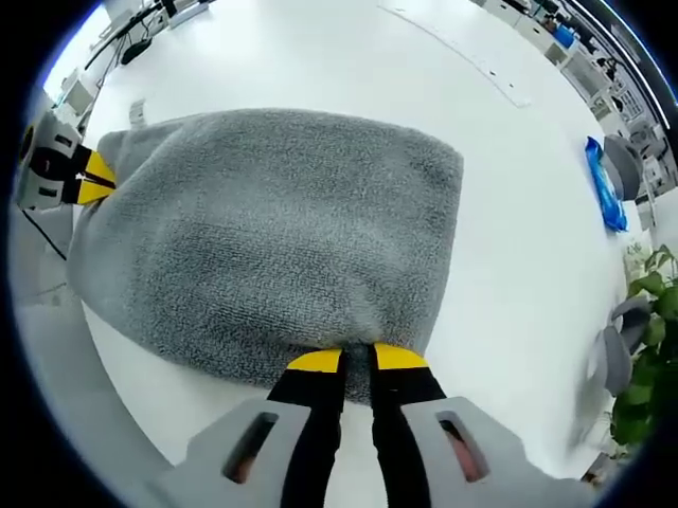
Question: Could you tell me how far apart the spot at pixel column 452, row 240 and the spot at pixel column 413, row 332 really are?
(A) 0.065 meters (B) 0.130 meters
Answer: A

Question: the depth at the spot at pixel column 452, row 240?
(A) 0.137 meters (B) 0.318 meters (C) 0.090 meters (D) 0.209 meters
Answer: A

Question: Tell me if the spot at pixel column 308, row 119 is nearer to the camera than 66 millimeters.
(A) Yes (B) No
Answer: B

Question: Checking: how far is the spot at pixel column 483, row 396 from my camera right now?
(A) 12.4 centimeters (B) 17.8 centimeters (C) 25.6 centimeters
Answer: A

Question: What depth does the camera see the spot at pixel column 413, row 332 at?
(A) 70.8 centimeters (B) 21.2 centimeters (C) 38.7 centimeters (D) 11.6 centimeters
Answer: D

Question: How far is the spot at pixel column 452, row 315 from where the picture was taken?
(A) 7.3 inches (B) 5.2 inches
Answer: B

